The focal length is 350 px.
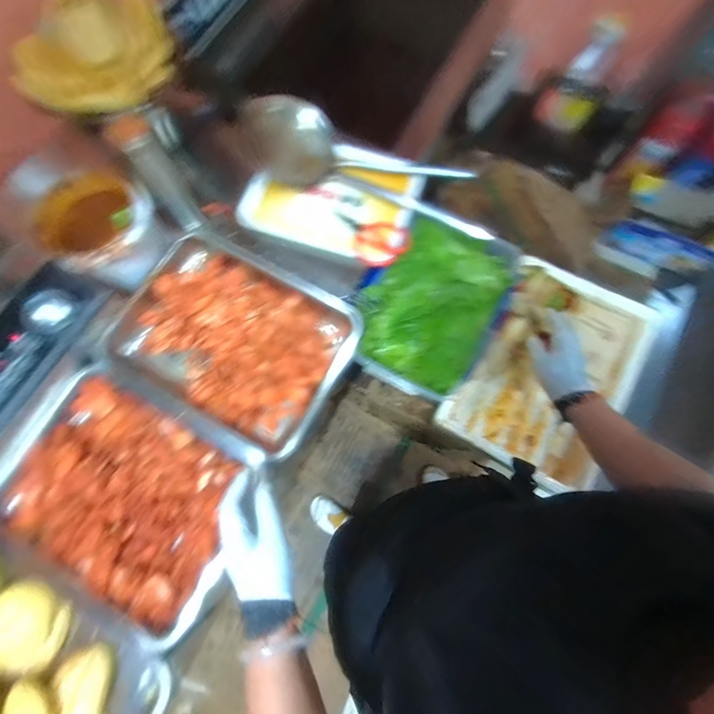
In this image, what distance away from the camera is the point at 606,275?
5.701ft

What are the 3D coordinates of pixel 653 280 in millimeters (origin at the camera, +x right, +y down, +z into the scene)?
(1402, -360, 1652)

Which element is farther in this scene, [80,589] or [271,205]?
[271,205]

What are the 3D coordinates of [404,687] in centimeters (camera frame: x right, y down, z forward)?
(3.1, 21.8, 23.0)

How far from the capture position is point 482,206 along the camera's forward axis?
1.810m

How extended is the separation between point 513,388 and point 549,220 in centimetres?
123.2

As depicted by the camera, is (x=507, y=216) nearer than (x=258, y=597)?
No

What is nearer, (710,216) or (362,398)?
(362,398)

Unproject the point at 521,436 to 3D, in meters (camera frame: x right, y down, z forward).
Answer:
(0.351, 0.170, 0.748)

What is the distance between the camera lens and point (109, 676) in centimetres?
53.4

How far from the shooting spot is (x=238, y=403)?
617mm

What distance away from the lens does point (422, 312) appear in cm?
71.4

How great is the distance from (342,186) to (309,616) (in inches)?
57.29

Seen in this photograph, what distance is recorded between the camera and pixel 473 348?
0.717 m

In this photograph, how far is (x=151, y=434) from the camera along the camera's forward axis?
0.594m

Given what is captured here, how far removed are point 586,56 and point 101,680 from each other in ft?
7.988

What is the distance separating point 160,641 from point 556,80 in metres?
2.437

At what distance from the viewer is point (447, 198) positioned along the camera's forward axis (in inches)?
74.20

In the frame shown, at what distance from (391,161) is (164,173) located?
0.463 metres

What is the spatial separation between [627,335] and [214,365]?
0.875 meters

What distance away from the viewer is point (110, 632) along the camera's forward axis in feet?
1.751

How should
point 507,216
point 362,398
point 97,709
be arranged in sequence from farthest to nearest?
1. point 507,216
2. point 362,398
3. point 97,709

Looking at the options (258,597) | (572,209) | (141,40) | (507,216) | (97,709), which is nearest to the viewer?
(258,597)
